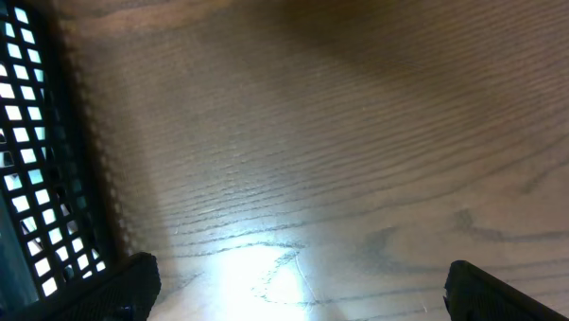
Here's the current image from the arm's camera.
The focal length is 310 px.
tool tip to the black basket located at (58, 247): 166mm
